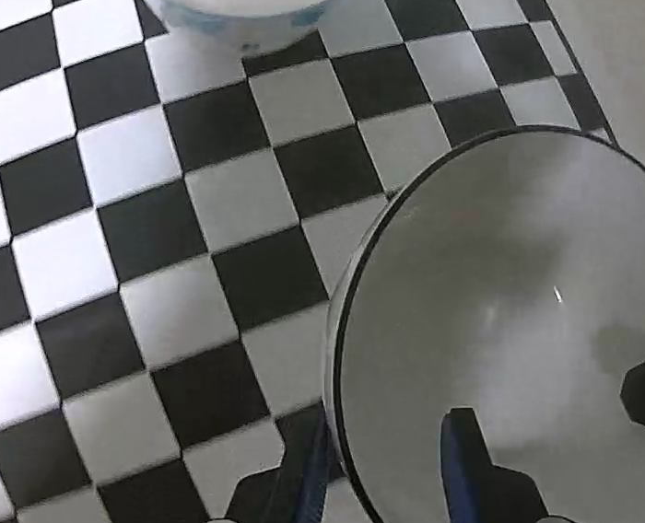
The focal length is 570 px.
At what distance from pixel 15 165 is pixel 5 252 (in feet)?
0.14

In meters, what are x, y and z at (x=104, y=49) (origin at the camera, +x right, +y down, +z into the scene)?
(-0.115, -0.110, 0.266)

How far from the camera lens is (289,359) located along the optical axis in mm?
257

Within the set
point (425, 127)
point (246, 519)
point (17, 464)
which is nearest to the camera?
point (246, 519)

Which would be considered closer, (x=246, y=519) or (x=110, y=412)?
(x=246, y=519)

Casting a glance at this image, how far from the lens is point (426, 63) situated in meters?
0.30

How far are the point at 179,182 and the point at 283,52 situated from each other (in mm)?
88

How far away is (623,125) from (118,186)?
0.30 m

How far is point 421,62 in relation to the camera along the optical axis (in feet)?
0.98

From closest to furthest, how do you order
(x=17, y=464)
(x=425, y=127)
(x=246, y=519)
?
(x=246, y=519), (x=17, y=464), (x=425, y=127)

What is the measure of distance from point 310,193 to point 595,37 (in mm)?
230

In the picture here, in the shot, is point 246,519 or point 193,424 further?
point 193,424

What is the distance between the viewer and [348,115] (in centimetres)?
28.3

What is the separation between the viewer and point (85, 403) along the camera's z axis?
0.24 metres

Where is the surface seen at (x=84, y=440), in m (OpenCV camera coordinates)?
(-0.110, 0.080, 0.233)

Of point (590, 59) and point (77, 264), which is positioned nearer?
point (77, 264)

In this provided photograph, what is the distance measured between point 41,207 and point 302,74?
14.7 cm

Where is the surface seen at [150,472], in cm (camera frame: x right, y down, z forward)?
(-8.0, 9.4, 23.6)

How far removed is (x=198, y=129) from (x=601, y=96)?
247 millimetres

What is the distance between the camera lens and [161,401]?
243 mm

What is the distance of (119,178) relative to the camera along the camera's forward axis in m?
0.26

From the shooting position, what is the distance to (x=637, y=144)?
0.32 meters

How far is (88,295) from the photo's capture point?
245 millimetres
